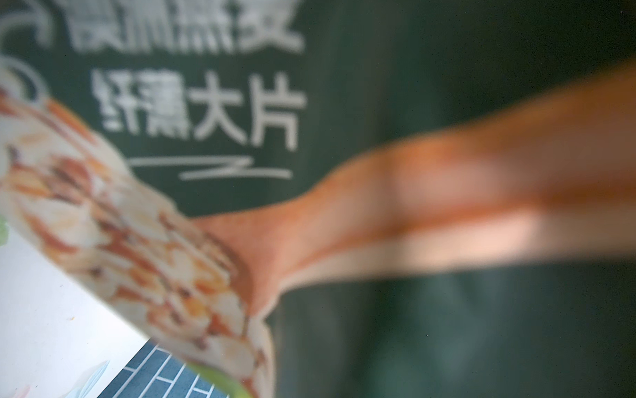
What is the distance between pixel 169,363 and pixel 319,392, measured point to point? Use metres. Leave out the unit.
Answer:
0.710
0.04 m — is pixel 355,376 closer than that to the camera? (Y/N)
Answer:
N
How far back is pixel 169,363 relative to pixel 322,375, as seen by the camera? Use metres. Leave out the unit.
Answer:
0.507
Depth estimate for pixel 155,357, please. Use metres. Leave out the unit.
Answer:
0.581
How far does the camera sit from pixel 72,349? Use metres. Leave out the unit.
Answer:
0.312
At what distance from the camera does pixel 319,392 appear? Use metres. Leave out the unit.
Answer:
0.074
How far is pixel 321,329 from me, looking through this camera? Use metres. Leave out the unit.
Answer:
0.074
